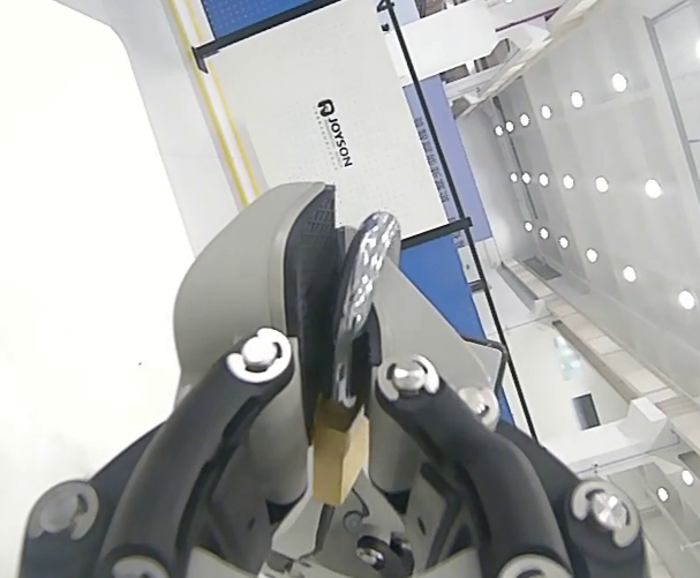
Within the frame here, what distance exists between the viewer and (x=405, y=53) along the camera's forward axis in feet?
9.133

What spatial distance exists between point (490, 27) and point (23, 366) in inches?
223.08

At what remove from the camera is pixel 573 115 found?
6001 mm

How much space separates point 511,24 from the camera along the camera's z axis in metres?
5.269

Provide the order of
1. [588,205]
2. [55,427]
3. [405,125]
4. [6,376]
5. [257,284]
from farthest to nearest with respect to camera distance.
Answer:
1. [588,205]
2. [405,125]
3. [55,427]
4. [6,376]
5. [257,284]

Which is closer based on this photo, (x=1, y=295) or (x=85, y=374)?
(x=1, y=295)

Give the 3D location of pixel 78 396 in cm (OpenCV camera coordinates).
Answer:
(-19.1, 7.5, 39.0)

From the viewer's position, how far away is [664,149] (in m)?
4.866

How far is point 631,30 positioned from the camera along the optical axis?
464.4 centimetres

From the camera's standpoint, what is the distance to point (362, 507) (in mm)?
209

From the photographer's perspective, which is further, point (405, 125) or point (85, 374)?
point (405, 125)

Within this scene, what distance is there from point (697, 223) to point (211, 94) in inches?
170.96

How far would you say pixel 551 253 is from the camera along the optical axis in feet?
22.288

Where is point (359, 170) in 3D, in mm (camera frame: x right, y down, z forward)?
(51, -648, 2972)

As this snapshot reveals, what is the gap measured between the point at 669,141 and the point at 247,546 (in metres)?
5.654

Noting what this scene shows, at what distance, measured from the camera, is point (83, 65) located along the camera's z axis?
0.491m

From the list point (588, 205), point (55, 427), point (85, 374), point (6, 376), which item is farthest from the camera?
point (588, 205)

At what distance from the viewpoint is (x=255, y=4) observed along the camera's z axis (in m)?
2.798

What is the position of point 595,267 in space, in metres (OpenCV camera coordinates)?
(3.003, -0.267, 6.714)

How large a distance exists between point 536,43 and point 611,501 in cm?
626.1

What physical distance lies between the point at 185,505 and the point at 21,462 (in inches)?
12.34

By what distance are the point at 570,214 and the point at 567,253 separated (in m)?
0.492

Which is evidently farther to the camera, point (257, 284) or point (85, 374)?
point (85, 374)
